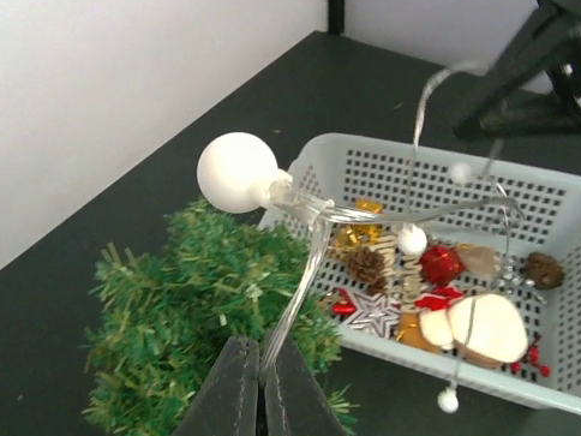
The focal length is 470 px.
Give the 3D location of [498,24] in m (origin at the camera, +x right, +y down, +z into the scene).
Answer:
(0.356, -0.331, 0.812)

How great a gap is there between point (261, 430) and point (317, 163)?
0.540 m

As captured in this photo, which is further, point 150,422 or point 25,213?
point 25,213

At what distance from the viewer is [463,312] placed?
0.513m

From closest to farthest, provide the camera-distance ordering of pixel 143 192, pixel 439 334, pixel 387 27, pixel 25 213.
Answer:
pixel 439 334 < pixel 25 213 < pixel 143 192 < pixel 387 27

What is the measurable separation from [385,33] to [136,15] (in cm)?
54.0

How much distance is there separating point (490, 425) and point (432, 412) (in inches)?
2.09

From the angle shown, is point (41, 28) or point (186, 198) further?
point (186, 198)

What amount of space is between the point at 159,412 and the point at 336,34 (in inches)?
36.30

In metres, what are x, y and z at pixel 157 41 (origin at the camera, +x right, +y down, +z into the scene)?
(-0.196, -0.260, 0.674)

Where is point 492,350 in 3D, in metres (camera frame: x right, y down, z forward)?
(0.203, 0.132, 0.492)

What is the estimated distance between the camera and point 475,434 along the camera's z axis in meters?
0.468

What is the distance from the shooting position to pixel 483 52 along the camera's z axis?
2.821 ft

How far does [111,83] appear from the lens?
0.643m

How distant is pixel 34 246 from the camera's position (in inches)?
25.77

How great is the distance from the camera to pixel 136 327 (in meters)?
0.269

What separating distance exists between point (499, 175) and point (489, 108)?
31.6 centimetres

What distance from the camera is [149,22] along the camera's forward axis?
25.46 inches

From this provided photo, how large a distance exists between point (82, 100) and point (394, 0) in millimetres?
621

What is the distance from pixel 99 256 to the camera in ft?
2.087

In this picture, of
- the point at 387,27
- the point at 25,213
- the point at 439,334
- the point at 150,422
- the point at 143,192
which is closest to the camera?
the point at 150,422

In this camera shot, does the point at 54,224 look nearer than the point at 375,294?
No

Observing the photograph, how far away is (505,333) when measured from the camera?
1.639 feet
